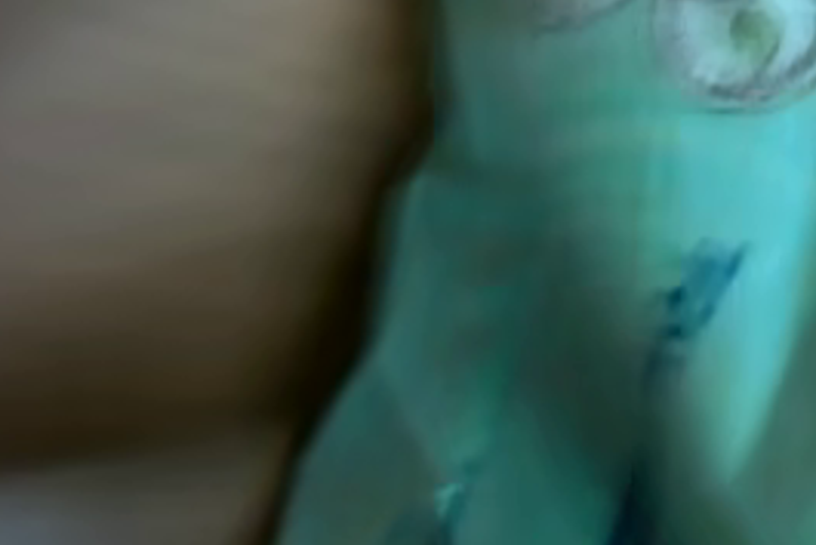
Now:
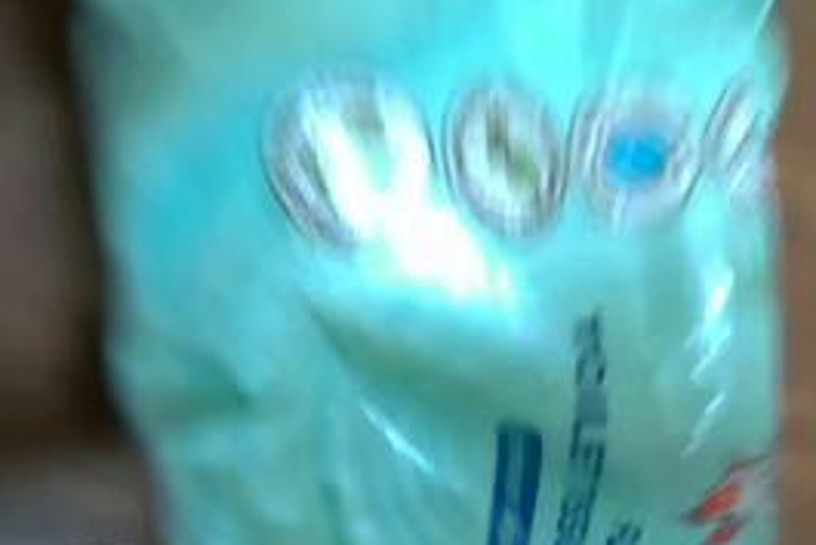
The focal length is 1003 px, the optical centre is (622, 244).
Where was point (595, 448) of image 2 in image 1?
moved
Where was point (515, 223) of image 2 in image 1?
moved
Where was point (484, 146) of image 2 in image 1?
moved
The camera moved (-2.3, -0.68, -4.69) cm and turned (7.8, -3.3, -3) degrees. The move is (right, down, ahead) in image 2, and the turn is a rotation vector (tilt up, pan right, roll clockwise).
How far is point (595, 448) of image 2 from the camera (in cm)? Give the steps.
In image 1: it moved, so can't triangulate
Estimated depth ≈ 11.5 cm
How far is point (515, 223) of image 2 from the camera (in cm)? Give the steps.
In image 1: it moved, so can't triangulate
Estimated depth ≈ 10.5 cm
